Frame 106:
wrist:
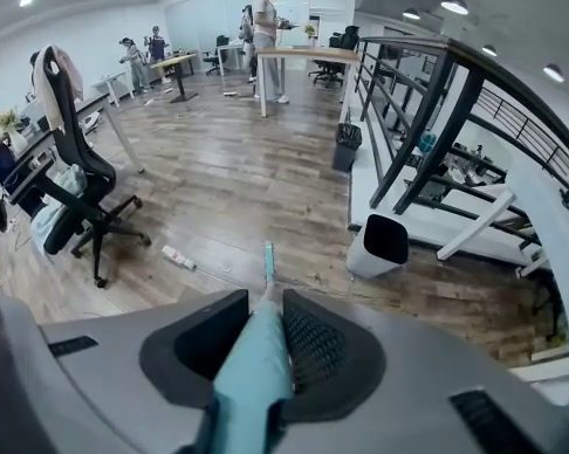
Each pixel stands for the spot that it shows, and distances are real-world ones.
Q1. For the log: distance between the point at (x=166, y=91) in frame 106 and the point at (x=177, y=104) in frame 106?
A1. 4.5 ft.

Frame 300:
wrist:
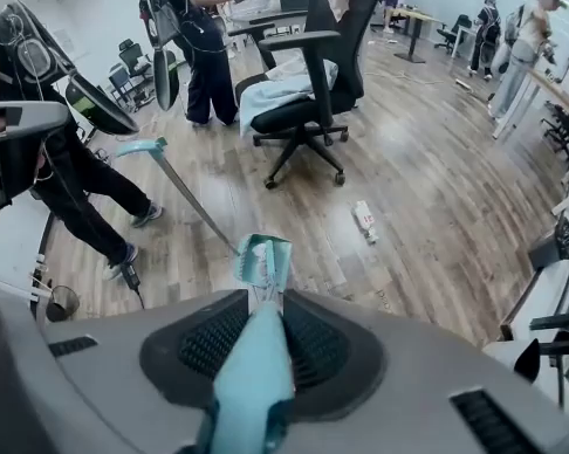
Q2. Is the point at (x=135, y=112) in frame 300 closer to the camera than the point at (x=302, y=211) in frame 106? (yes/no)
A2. No.

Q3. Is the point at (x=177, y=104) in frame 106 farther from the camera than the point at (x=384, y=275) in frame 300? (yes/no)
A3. Yes.

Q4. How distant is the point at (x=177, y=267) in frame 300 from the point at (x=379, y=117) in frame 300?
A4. 5.9 ft.

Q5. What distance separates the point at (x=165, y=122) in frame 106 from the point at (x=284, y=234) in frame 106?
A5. 7.6 ft.

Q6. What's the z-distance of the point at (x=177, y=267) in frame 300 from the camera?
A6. 2.9 ft.

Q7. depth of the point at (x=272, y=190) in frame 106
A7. 4.0 ft.

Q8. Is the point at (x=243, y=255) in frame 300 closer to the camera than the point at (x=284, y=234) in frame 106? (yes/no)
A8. Yes.

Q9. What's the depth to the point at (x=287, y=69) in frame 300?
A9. 2.0 ft.

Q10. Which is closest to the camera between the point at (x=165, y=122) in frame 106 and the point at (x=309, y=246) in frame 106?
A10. The point at (x=309, y=246) in frame 106.

